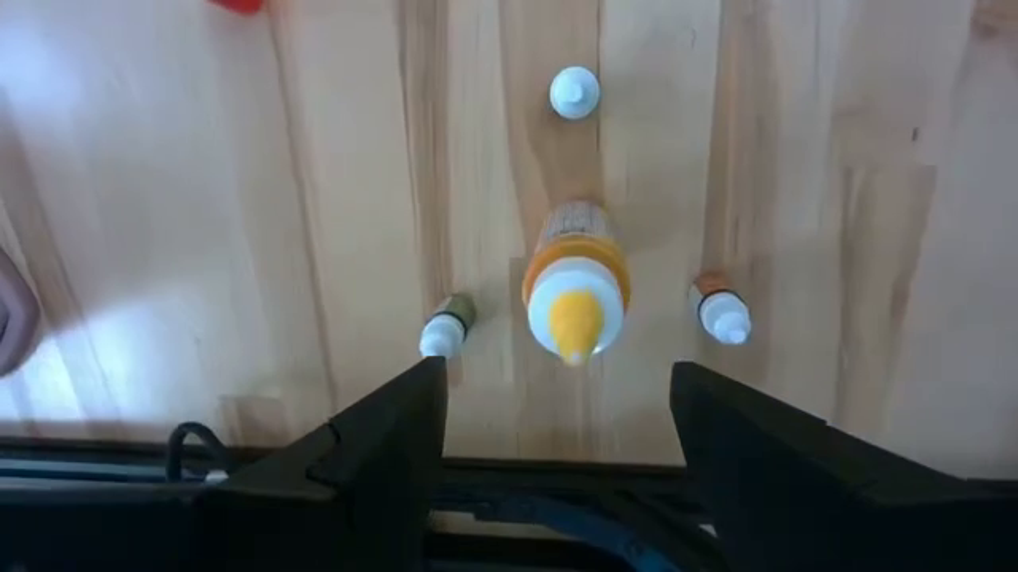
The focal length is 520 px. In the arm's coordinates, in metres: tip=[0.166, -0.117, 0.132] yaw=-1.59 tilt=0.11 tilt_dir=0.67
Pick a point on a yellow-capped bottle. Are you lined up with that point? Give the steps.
Yellow-capped bottle: pixel (575, 289)
Going straight down, the gripper lands at: (559, 338)
Gap right in the image ≈ 0.004 m
Gap up in the image ≈ 0.011 m
Image right, in the arm's axes = (cos(yaw), sin(yaw)) = (cos(-1.59), sin(-1.59)) = (-0.019, -1.000)
Image up, in the arm's axes = (-sin(yaw), cos(yaw)) = (1.000, -0.019)
Move = gap right · image right + gap up · image up = 0.004 · (-0.019, -1.000) + 0.011 · (1.000, -0.019) = (0.011, -0.004) m
Goal = tip + move = (0.166, -0.117) + (0.011, -0.004) = (0.177, -0.121) m
Length of the move = √(0.011² + (-0.004)²) = 0.012 m
Lined up (within 0.02 m)? 0.012 < 0.02, so yes
